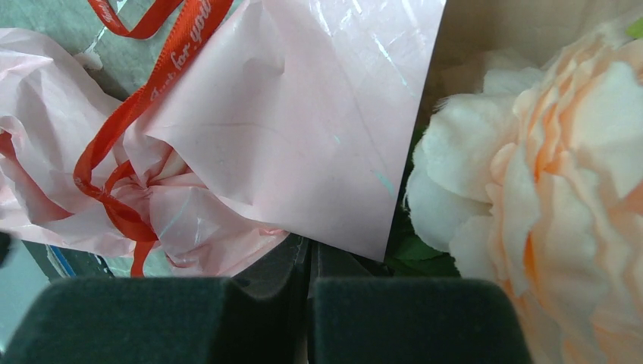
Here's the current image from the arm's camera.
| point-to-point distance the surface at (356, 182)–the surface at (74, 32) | 198 mm |
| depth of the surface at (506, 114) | 65 mm |
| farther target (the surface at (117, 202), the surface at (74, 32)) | The surface at (74, 32) |
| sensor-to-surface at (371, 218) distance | 90 mm |
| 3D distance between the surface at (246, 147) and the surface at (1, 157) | 116 mm |
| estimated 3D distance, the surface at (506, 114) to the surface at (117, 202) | 138 mm |
